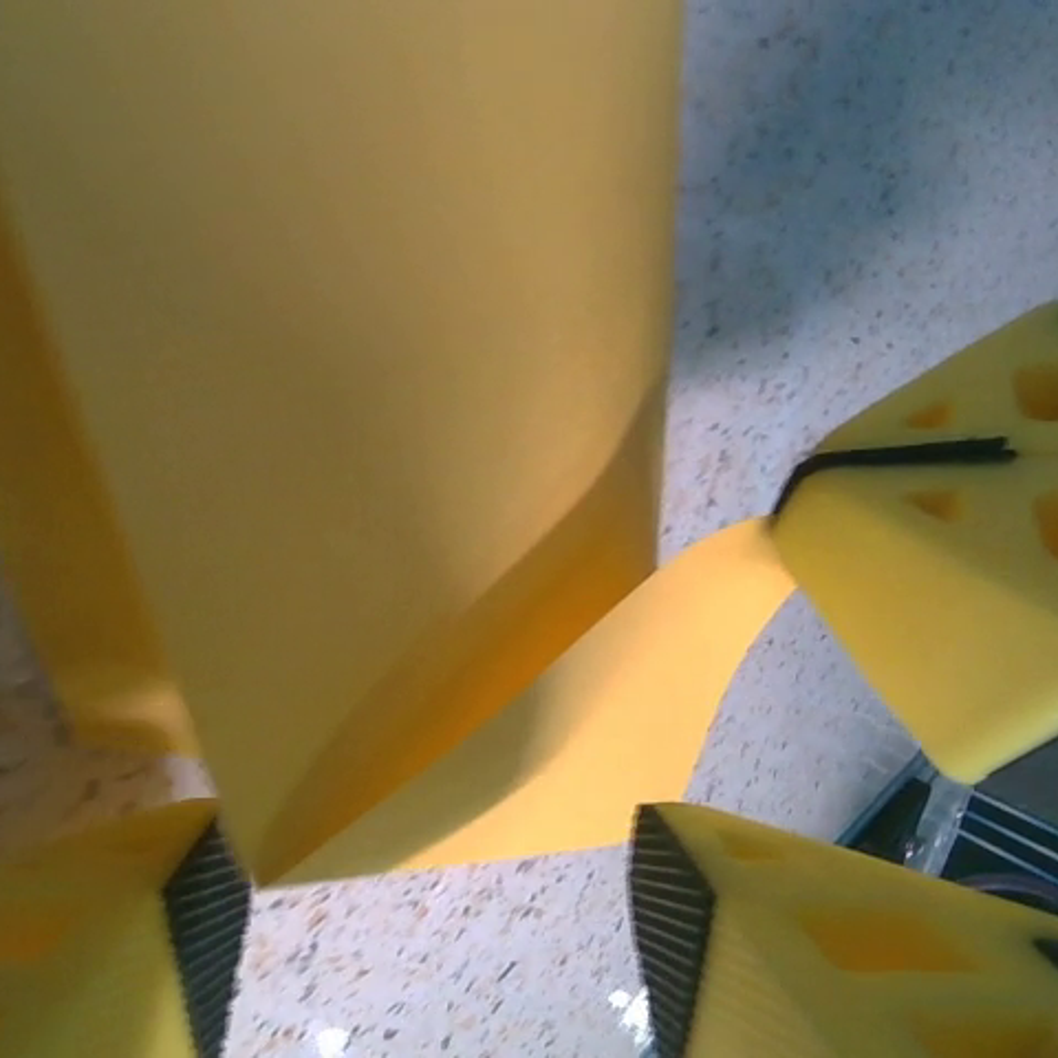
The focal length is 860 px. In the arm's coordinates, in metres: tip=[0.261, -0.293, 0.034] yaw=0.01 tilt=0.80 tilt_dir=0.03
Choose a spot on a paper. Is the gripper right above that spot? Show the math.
Paper: pixel (340, 397)
Spot straight below the gripper: (363, 785)
Offset right in the image ≈ 0.004 m
Offset up in the image ≈ 0.045 m
Image right, in the arm's axes = (cos(yaw), sin(yaw)) = (cos(0.01), sin(0.01)) = (1.000, 0.010)
Image up, in the arm's axes = (-sin(yaw), cos(yaw)) = (-0.010, 1.000)
Move = offset right * image right + offset up * image up = 0.004 * (1.000, 0.010) + 0.045 * (-0.010, 1.000) = (0.004, 0.045) m
Goal = tip + move = (0.261, -0.293) + (0.004, 0.045) = (0.265, -0.248) m
Length of the move = sqrt(0.004^2 + 0.045^2) = 0.045 m
Lined up (within 0.02 m)? 0.045 >= 0.02, so no
